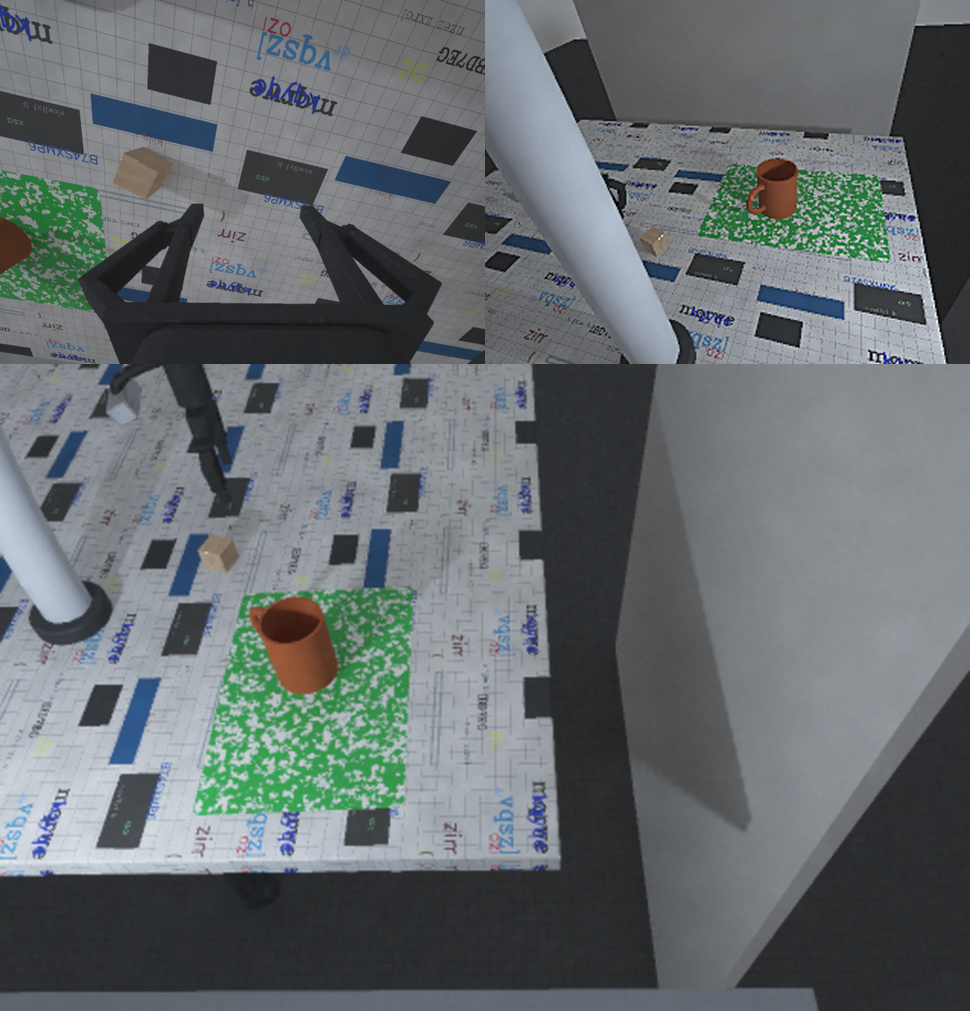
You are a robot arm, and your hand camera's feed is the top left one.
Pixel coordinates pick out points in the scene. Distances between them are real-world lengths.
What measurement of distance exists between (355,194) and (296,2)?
6.94 inches

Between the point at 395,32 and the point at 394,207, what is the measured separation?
160 millimetres

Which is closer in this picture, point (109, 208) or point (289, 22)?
point (289, 22)

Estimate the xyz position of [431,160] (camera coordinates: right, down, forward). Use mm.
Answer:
(185, -21, 169)

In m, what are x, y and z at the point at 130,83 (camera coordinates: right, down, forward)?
(-0.097, -0.086, 0.150)

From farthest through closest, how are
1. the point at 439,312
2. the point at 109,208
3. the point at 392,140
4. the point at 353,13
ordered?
the point at 439,312 → the point at 109,208 → the point at 392,140 → the point at 353,13

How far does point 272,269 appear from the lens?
224 millimetres

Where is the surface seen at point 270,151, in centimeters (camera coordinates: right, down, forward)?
(2.7, -3.0, 16.9)

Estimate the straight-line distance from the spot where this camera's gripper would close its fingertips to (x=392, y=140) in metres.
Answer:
0.149

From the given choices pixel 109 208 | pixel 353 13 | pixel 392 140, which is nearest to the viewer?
pixel 353 13

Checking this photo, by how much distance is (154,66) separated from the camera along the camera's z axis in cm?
14.6

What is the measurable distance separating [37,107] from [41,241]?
0.538ft

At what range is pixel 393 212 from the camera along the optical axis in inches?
7.48

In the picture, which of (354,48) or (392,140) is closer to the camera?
(354,48)

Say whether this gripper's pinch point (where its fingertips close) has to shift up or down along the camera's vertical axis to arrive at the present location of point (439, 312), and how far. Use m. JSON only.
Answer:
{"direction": "down", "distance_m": 0.162}

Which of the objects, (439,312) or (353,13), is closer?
(353,13)

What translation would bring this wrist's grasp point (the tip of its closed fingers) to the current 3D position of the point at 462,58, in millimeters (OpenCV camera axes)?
(170, -122, 0)

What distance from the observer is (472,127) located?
0.517 ft

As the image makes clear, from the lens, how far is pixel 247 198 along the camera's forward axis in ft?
0.615

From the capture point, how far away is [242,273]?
227 mm

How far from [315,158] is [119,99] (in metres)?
0.190

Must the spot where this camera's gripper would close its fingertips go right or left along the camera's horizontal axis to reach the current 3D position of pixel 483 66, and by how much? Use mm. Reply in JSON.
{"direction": "right", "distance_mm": 188}

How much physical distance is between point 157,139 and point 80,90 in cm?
7.4

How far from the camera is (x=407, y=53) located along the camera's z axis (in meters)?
0.139

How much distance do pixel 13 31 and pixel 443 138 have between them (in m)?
0.380

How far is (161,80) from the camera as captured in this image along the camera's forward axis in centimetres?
14.9

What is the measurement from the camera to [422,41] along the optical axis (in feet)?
0.445
